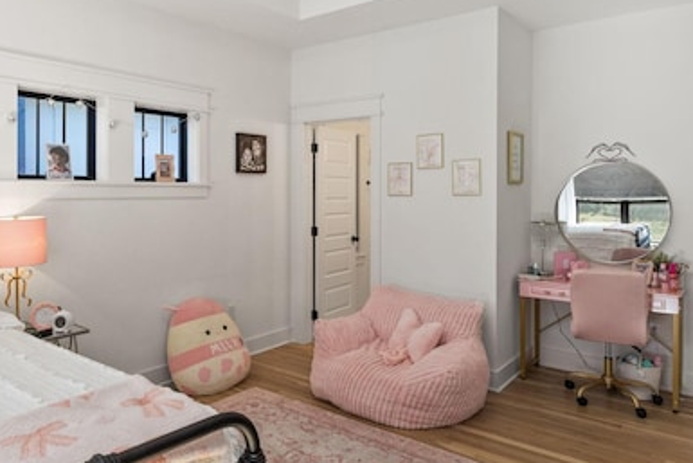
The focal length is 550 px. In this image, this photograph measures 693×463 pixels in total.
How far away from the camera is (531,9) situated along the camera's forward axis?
399 centimetres

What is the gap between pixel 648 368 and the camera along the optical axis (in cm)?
403

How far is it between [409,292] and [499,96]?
161 cm

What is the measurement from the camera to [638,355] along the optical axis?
4.13m

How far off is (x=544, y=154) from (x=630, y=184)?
658 mm

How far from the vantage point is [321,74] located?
15.9ft

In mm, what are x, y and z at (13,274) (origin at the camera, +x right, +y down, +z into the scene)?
(-1964, 252, 3123)

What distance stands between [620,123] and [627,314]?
4.83 feet

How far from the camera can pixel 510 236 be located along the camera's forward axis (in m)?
4.29

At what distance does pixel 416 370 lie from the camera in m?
3.54

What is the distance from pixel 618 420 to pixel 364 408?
156cm

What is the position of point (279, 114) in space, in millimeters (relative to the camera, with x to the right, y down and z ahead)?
(-621, -1080, 4955)

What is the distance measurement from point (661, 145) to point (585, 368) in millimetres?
1751

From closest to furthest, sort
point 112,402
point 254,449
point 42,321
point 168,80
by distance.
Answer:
point 254,449 → point 112,402 → point 42,321 → point 168,80

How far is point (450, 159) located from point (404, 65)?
867 mm

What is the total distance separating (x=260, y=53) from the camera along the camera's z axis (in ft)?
15.4

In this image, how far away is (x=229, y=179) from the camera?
4.51 meters

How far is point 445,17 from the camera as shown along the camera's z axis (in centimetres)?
414

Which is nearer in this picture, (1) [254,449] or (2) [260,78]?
(1) [254,449]

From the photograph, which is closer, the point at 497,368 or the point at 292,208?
the point at 497,368

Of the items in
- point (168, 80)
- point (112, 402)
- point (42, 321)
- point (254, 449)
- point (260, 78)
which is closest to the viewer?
point (254, 449)

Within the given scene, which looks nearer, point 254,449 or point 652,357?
point 254,449

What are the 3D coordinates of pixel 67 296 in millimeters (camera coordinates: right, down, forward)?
(-1792, 411, 3438)
